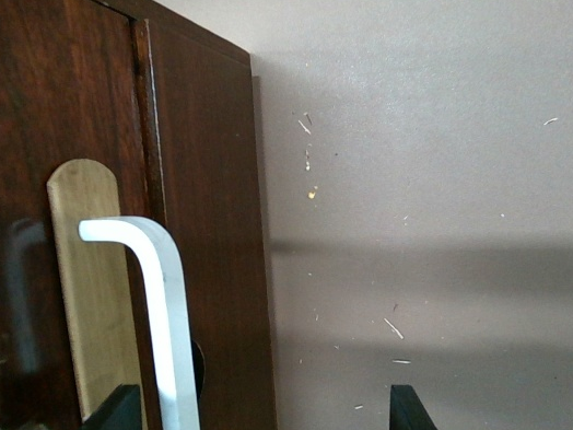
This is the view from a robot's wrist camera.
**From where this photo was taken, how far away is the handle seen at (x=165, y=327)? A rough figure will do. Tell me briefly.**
The distance between the lens and the handle seen at (x=165, y=327) is 14 cm.

